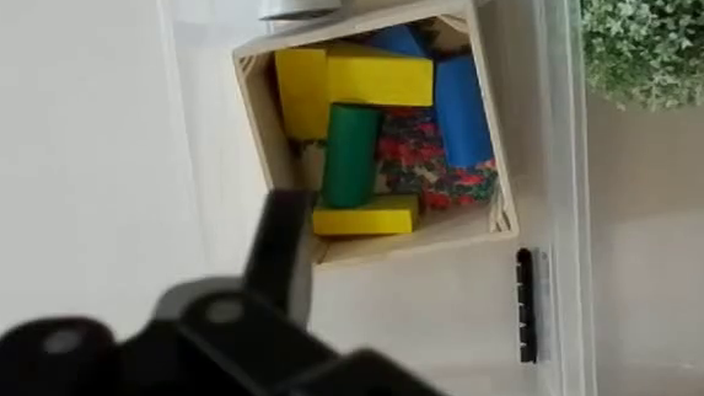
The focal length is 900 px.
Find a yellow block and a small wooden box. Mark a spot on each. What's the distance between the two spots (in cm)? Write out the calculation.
Yellow block: at (375, 78), depth ≈ 50.8 cm
Small wooden box: at (462, 225), depth ≈ 51.8 cm
Difference in the image plane ≈ 9.8 cm
Depth difference = 51.8 - 50.8 = 1.0 cm
Straight-line distance = √(difference in the image plane² + depth difference²) = √(9.8² + 1.0²) = 9.9 cm
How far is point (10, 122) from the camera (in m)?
0.577
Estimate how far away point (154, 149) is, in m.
0.573
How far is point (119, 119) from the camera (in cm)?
57.0
